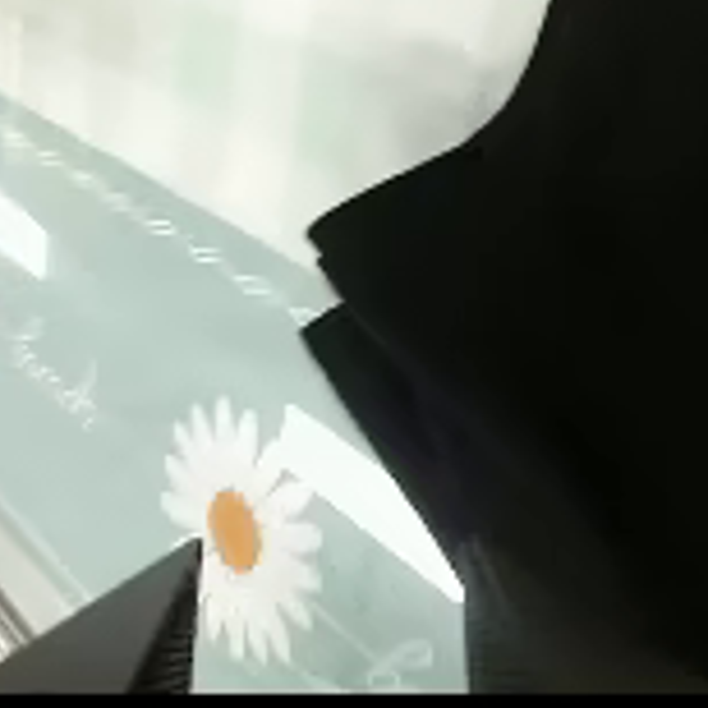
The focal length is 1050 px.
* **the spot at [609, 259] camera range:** 310 millimetres
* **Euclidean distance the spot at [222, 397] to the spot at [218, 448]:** 26 millimetres
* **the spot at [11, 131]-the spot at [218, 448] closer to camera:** the spot at [218, 448]
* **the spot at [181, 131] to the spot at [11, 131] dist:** 176 millimetres
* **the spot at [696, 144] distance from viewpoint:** 287 millimetres
